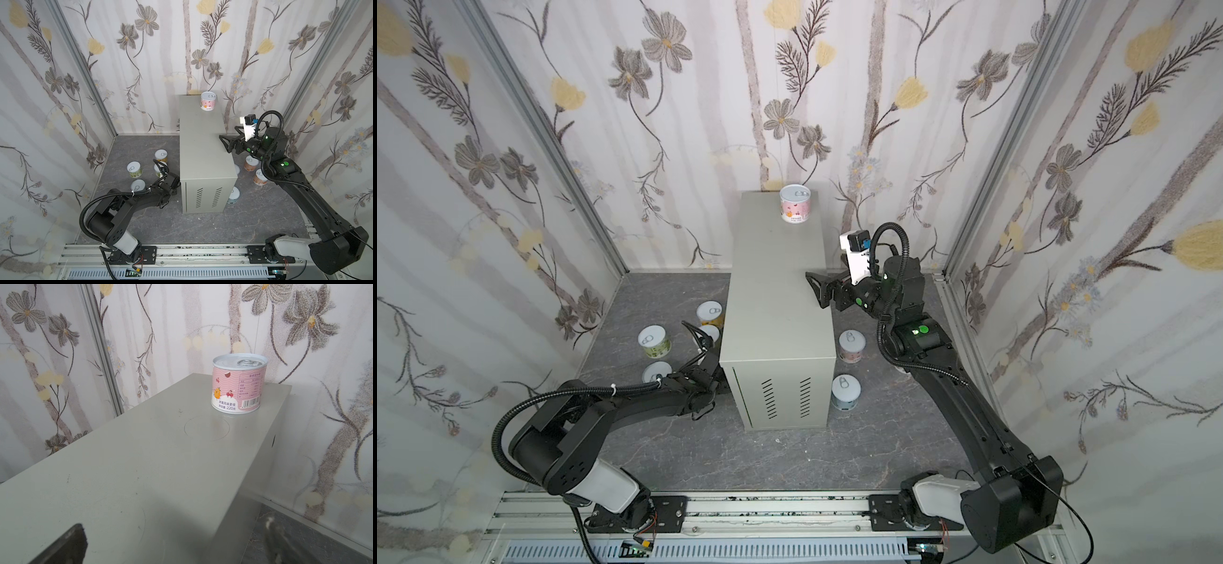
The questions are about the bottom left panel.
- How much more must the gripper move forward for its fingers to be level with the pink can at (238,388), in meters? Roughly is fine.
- 0.18 meters
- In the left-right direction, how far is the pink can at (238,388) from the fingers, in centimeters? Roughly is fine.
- right: 9 centimeters
